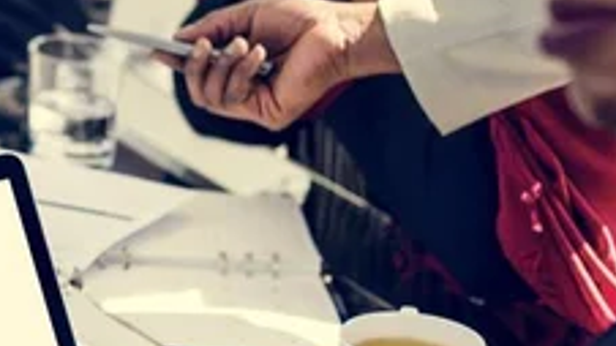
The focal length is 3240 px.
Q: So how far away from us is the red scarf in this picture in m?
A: 2.34 m.
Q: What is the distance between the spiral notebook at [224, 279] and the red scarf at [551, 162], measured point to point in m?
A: 0.25 m.
